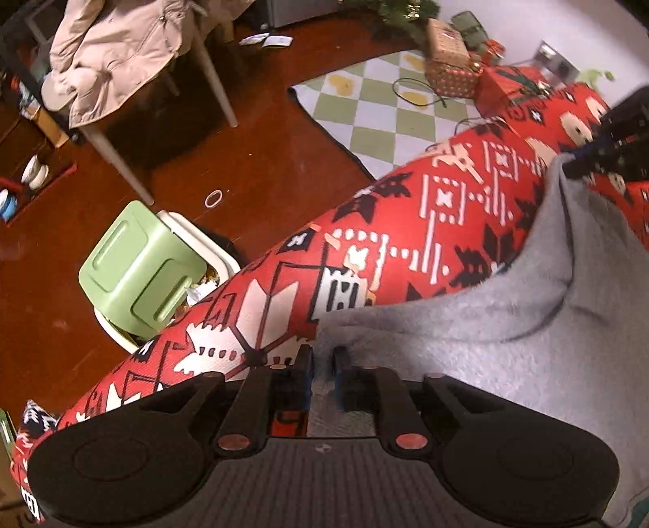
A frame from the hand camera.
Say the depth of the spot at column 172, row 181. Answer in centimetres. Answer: Roughly 81.0 cm.
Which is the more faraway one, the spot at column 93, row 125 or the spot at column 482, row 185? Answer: The spot at column 93, row 125 is the farther one.
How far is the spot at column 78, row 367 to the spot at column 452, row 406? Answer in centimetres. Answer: roughly 101.3 cm
